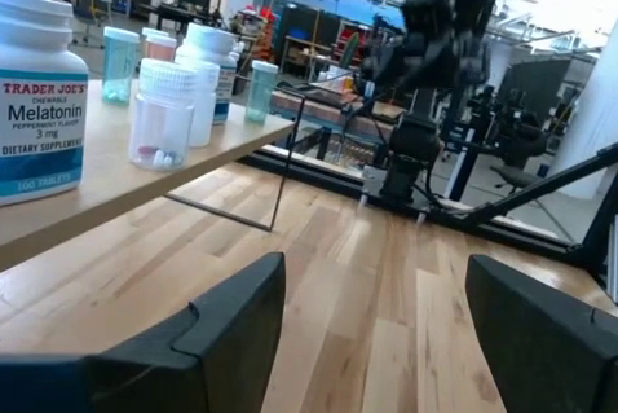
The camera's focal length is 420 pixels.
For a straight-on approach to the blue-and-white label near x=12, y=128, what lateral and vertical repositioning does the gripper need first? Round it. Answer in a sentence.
That's 14 cm left and 3 cm up.
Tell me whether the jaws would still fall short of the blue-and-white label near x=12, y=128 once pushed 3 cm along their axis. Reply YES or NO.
YES.
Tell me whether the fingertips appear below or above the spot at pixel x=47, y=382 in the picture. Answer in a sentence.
In the picture, the fingertips are above the spot at pixel x=47, y=382.
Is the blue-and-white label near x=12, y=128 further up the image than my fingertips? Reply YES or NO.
YES.
